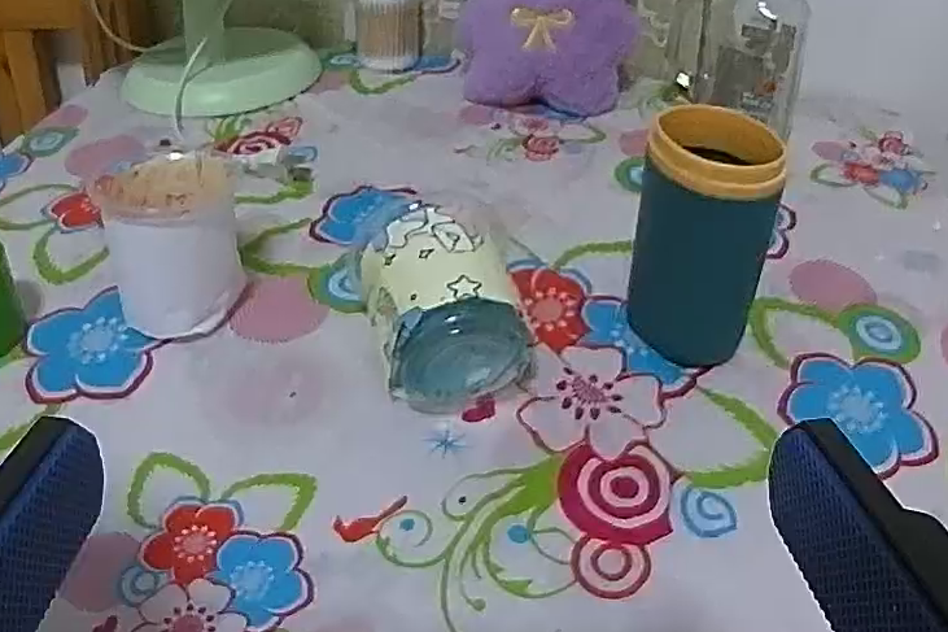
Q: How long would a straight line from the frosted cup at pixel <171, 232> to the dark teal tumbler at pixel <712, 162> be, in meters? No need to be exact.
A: about 0.23 m
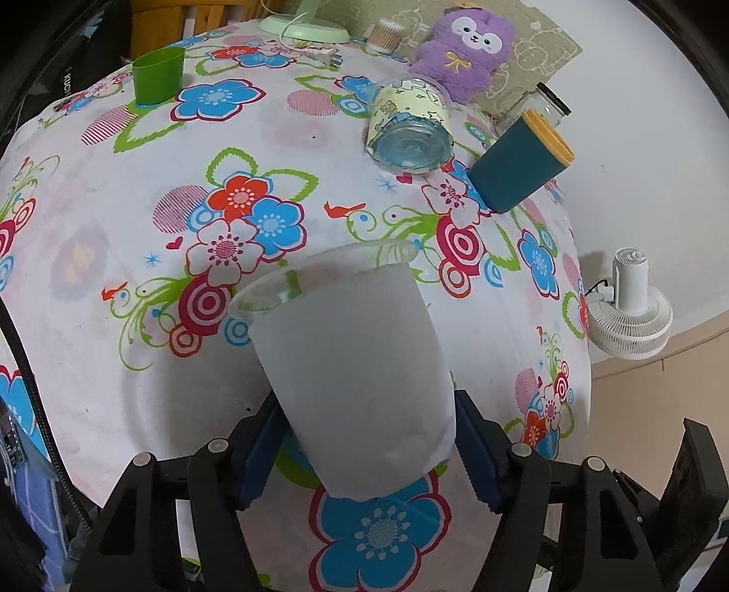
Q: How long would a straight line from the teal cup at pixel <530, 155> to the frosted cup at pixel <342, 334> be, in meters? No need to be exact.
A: about 0.24 m
